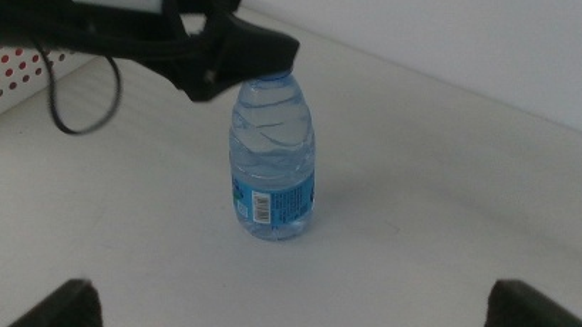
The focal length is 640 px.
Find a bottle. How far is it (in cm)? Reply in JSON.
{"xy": [272, 137], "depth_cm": 44.2}
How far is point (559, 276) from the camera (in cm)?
47.4
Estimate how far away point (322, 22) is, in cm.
74.9
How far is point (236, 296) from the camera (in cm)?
47.2
